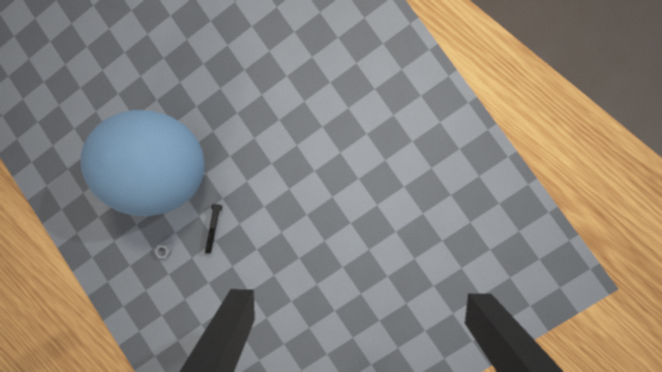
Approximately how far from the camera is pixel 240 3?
0.731 ft

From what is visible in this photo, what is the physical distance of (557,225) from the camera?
0.664ft

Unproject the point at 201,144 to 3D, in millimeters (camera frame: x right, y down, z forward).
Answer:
(-96, -31, 227)

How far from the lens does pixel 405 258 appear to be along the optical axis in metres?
0.21

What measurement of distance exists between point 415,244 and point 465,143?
77mm

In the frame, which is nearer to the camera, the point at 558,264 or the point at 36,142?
the point at 558,264

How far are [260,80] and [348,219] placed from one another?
119 millimetres

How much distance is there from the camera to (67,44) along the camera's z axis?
23.7cm

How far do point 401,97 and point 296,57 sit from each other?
0.08 meters

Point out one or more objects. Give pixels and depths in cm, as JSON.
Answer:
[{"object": "nut", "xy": [160, 253], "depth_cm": 22.8}, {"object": "ball", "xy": [142, 162], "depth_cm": 16.5}, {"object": "bolt", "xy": [212, 227], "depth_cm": 22.0}]

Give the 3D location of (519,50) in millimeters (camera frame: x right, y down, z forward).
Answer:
(127, -92, 206)

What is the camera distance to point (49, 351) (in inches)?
9.58

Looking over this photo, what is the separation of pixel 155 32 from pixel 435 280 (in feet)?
0.90

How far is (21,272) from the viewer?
0.804 ft

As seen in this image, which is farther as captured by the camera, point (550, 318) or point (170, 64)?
point (170, 64)

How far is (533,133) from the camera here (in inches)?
8.09

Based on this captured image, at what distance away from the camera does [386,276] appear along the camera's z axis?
0.702 ft
